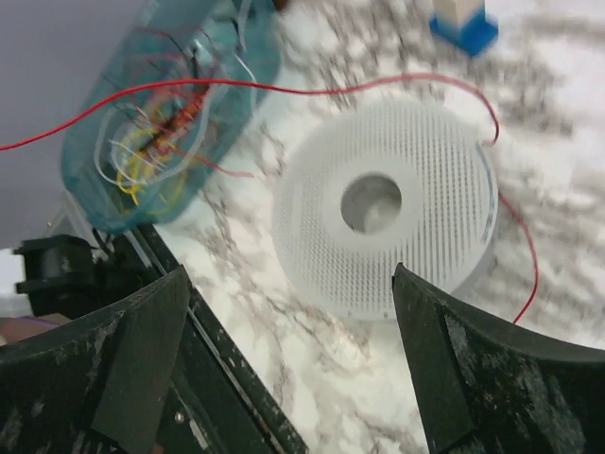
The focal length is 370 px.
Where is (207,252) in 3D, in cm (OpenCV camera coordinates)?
(-12.7, 3.0, 48.2)

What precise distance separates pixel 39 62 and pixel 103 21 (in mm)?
110

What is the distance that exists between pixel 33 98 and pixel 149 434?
62.5 cm

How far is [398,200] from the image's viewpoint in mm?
379

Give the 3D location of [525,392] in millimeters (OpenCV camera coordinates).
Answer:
(36, 27, 61)

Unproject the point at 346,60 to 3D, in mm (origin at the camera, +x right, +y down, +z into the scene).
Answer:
(51, -207, 452)

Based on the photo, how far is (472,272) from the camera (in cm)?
27.2

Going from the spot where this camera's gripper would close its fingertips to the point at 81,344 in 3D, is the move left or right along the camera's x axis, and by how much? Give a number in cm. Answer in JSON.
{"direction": "left", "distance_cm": 4.1}

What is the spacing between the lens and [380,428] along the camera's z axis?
335 mm

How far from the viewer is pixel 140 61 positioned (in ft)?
1.858

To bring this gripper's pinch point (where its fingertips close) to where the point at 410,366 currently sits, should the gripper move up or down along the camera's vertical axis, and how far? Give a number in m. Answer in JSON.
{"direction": "down", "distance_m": 0.027}

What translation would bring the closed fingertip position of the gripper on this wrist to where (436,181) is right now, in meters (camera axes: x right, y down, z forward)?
(0.112, -0.058, 0.149)

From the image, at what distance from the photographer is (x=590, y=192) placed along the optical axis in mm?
303

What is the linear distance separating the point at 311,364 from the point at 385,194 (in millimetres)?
189

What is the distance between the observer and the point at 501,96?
35.5 centimetres

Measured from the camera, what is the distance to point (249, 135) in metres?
0.497

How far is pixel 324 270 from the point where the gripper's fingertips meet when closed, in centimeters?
17.9

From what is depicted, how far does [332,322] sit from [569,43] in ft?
1.136

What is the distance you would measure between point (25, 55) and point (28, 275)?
33.1 cm

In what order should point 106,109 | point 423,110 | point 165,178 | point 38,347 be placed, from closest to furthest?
1. point 38,347
2. point 423,110
3. point 165,178
4. point 106,109

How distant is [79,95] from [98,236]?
0.751 ft

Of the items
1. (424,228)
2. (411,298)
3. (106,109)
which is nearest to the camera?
(411,298)

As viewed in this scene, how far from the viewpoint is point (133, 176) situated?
1.848ft

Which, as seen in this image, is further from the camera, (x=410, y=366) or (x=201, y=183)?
(x=201, y=183)

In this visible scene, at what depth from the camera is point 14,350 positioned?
0.234ft

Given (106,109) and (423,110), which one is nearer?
(423,110)

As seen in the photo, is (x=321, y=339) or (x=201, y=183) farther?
(x=201, y=183)
